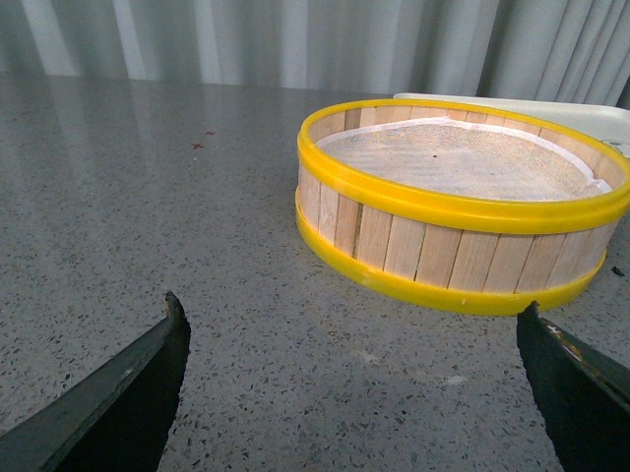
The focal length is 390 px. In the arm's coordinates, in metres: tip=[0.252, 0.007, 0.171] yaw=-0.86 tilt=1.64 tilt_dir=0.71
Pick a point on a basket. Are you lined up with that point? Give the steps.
Basket: pixel (464, 188)
Where the gripper would land if lowered vertically: below the picture
Gap right in the picture ≈ 0.103 m
Gap up in the picture ≈ 0.195 m
Picture right, in the arm's axes = (cos(yaw), sin(yaw)) = (cos(-0.86), sin(-0.86)) = (0.652, -0.758)
Picture up, in the arm's axes = (-sin(yaw), cos(yaw)) = (0.758, 0.652)
Move = gap right × picture right + gap up × picture up = 0.103 × (0.652, -0.758) + 0.195 × (0.758, 0.652) = (0.215, 0.049) m
Target = tip + move = (0.252, 0.007) + (0.215, 0.049) = (0.467, 0.056) m
Length of the move = √(0.215² + 0.049²) = 0.221 m
Lined up (within 0.02 m)? 0.221 ≥ 0.02, so no
